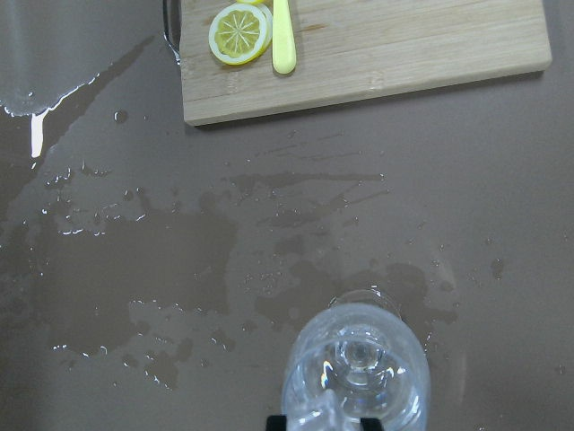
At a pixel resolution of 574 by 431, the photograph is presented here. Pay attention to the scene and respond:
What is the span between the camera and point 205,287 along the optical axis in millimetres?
403

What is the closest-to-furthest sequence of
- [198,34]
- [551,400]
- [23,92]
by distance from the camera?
1. [551,400]
2. [198,34]
3. [23,92]

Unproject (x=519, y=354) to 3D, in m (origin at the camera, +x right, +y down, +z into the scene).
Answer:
(0.192, 0.116, 0.343)

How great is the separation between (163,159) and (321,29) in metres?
0.200

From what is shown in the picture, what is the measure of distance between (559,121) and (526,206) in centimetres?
7.8

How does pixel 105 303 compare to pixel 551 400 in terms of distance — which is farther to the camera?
pixel 105 303

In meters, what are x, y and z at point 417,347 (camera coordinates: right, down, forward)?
(0.069, 0.071, 0.220)

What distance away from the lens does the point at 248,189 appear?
40.3 centimetres

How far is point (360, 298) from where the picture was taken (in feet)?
1.222

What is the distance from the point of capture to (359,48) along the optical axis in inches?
14.78

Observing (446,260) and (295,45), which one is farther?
(295,45)

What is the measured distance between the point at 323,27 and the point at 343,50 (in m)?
0.030

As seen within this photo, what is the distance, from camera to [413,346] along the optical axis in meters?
0.217

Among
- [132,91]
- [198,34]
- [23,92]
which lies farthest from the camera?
[23,92]

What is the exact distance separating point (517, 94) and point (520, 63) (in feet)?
0.088

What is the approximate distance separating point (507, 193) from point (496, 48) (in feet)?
0.406

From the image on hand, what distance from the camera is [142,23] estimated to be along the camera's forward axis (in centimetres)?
44.3

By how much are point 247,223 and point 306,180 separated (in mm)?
70

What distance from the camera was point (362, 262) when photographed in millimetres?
375

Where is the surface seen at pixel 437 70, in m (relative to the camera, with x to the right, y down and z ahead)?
(0.129, -0.125, 0.360)

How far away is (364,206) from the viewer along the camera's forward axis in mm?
379

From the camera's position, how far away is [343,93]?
375 mm

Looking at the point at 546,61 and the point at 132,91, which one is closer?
the point at 546,61
